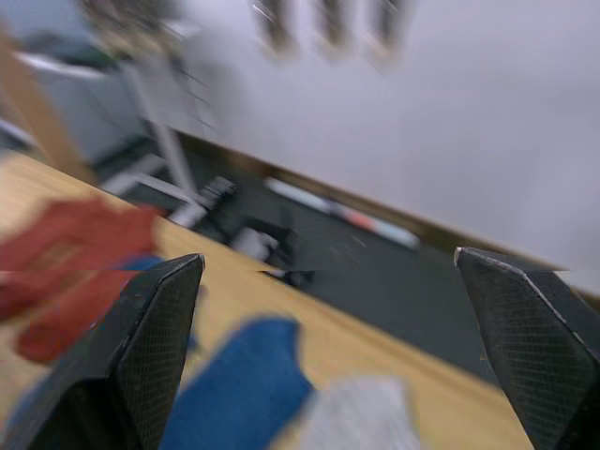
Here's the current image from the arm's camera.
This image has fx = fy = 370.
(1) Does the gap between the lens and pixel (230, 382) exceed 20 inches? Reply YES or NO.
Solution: NO
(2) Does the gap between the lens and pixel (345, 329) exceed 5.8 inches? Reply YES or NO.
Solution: YES
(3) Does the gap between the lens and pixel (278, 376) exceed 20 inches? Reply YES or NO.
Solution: NO
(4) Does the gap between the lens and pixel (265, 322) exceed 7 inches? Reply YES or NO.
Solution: YES
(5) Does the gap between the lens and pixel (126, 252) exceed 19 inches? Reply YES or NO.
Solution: NO
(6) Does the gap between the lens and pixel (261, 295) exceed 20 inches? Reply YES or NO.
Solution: NO
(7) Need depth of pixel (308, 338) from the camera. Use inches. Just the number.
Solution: 11.2
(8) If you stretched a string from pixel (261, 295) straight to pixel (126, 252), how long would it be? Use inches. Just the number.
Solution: 6.6
